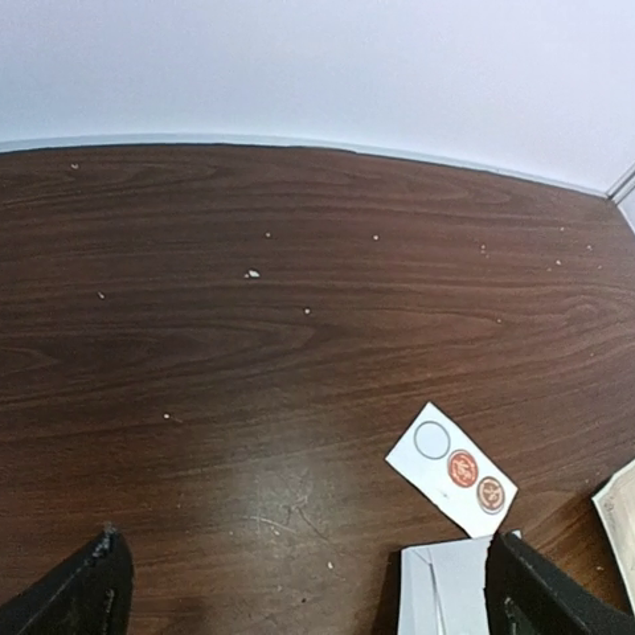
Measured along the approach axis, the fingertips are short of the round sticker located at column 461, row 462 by 203mm.
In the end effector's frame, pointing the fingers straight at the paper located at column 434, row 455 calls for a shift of 101mm to the right and 142mm down.
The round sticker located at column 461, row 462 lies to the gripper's right.
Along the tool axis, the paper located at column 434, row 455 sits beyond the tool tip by 203mm.
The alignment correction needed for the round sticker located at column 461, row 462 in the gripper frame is 126mm to the right and 151mm down.
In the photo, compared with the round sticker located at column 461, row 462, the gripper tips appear lower.
